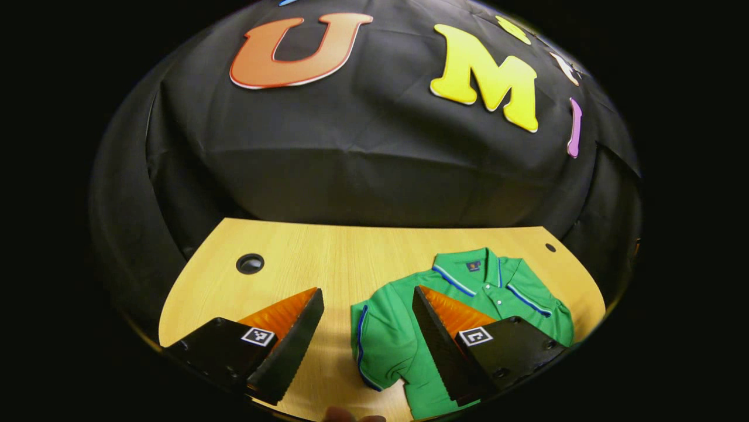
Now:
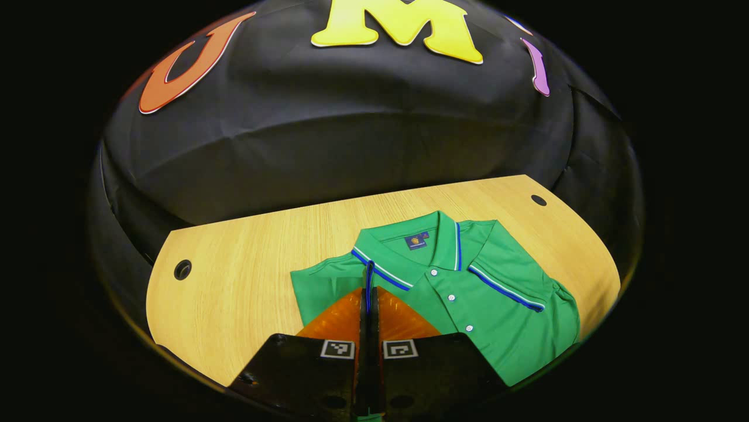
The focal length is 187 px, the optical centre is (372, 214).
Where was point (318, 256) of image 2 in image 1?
[407, 270]
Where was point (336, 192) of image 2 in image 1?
[411, 221]
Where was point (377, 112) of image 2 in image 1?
[461, 166]
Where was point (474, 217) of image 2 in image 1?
[507, 254]
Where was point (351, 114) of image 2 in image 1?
[445, 163]
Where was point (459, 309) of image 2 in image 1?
[503, 309]
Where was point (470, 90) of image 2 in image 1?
[521, 157]
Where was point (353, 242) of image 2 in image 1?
[431, 262]
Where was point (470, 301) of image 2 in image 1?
[509, 306]
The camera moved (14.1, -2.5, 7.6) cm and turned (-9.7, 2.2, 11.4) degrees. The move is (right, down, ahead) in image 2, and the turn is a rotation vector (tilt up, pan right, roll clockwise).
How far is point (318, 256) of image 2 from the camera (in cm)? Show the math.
Same point in image 1: (407, 270)
Lens distortion: too large to triangulate
Estimated depth ≈ 25.5 cm
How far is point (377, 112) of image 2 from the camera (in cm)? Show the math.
Same point in image 1: (461, 166)
Lens distortion: too large to triangulate
Estimated depth ≈ 27.1 cm
